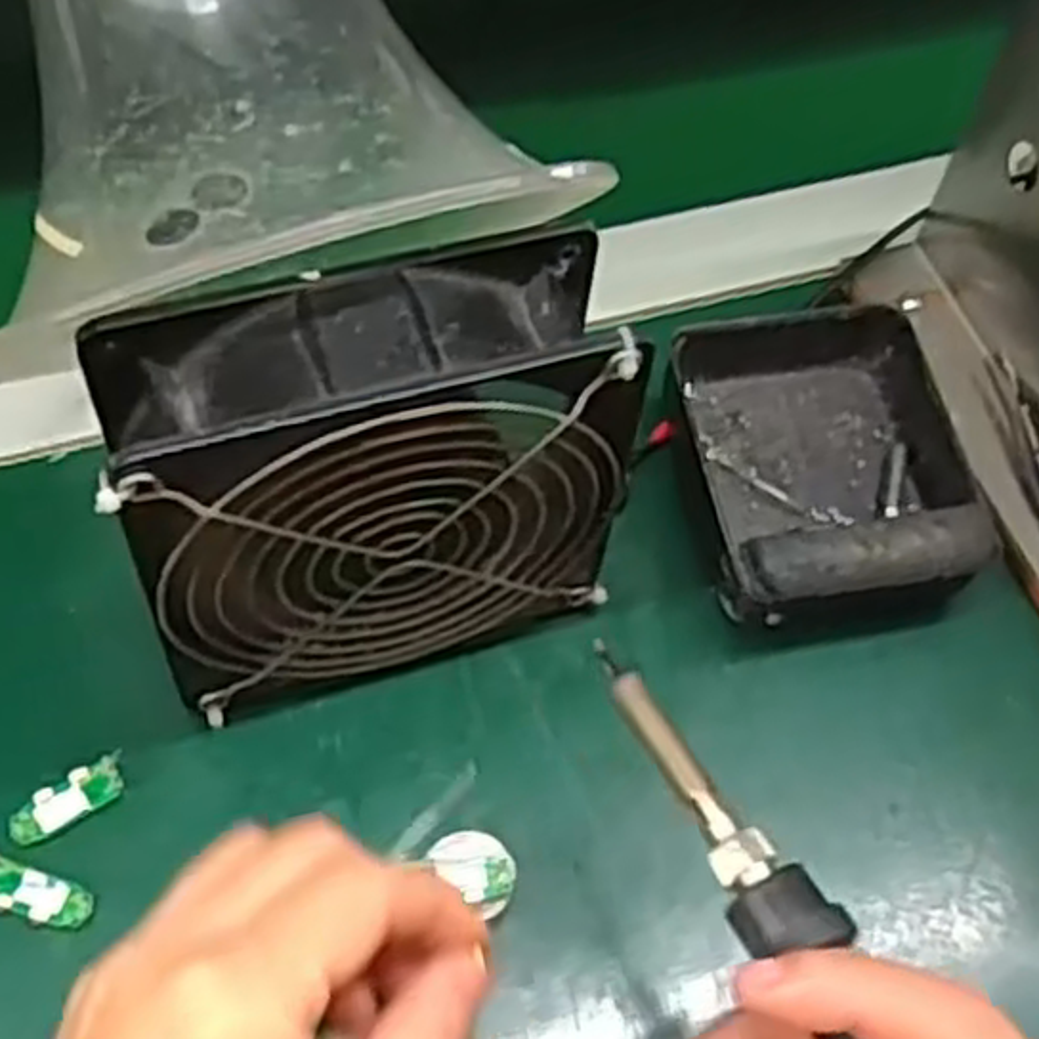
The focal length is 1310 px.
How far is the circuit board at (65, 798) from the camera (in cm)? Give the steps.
Edge pixels: (8, 835), (121, 770)
True size ≈ 3.4 cm
Size in pixels = √((121 - 8)² + (835 - 770)²) = 130 px
Distance from the camera = focal length × true size / size in pixels = 1310 × 3.4 / 130 = 34.3 cm
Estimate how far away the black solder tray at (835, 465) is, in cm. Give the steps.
Edge pixels: (803, 311), (860, 610)
True size ≈ 9.3 cm
Size in pixels = √((860 - 803)² + (610 - 311)²) = 304 px
Distance from the camera = focal length × true size / size in pixels = 1310 × 9.3 / 304 = 40.1 cm
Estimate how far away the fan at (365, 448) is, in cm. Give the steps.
Edge pixels: (94, 510), (643, 397)
True size ≈ 14.2 cm
Size in pixels = √((643 - 94)² + (510 - 397)²) = 561 px
Distance from the camera = focal length × true size / size in pixels = 1310 × 14.2 / 561 = 33.2 cm
